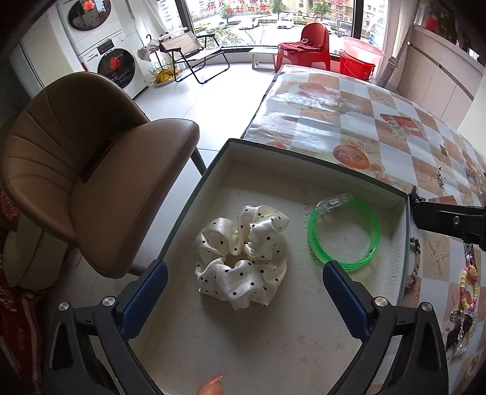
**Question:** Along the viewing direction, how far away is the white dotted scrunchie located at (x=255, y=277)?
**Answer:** about 13.0 centimeters

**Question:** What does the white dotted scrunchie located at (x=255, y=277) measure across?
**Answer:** about 7.9 centimeters

